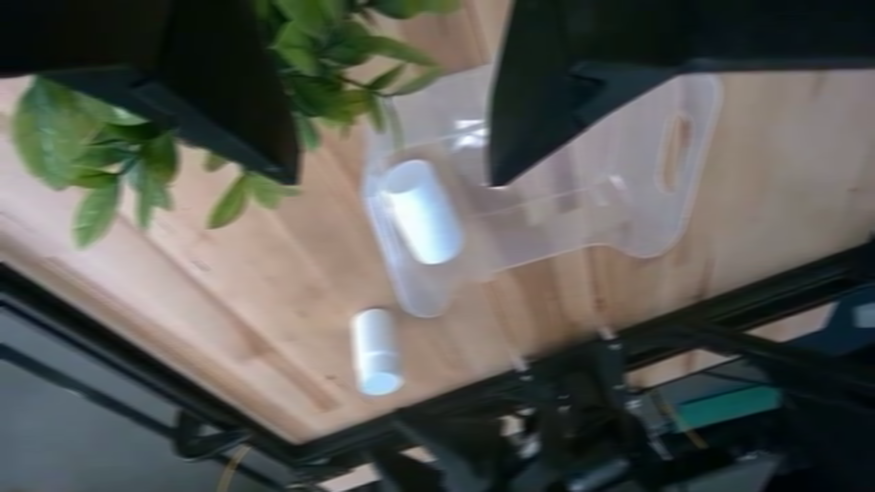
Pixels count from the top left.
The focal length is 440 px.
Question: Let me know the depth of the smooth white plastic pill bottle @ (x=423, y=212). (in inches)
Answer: ~11.8 in

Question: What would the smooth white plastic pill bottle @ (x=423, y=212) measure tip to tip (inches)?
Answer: ~3.1 in

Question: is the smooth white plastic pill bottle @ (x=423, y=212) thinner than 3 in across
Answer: Yep

